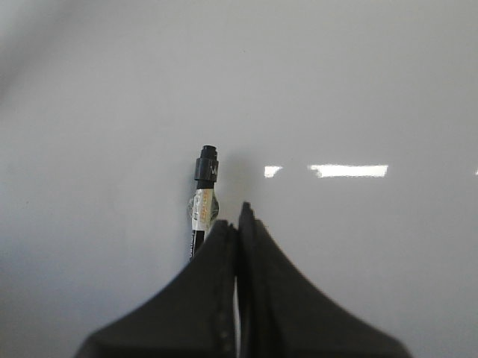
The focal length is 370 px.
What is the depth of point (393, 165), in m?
0.37
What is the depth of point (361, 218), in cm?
36.6
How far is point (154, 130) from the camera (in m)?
0.38
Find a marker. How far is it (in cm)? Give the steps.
Position in the image: (205, 203)
Edges: (193, 201), (217, 202)
Size in the image = sqrt((217 - 193)^2 + (202 - 201)^2) = 24 px
Actual size: about 2.3 cm
Distance = focal length * actual size / size in the image = 370 * 2.3 / 24 = 35.5 cm
